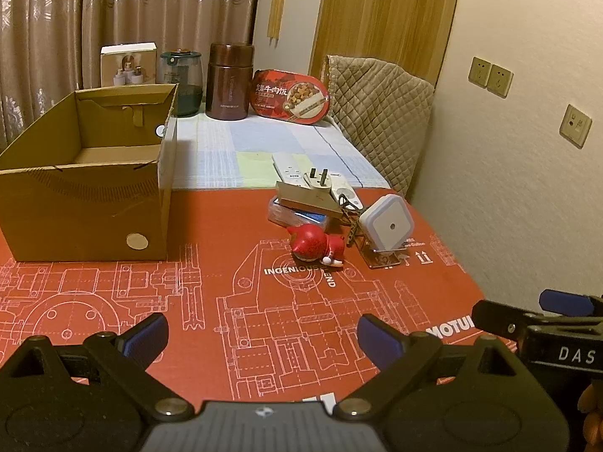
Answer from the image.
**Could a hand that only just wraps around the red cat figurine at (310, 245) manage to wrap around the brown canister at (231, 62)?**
no

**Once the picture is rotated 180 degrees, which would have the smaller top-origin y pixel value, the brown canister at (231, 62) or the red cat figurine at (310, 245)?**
the red cat figurine

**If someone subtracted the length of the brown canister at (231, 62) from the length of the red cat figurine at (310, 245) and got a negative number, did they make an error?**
no

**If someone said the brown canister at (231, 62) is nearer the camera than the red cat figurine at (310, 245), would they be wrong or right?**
wrong

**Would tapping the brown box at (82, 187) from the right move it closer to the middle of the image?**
no

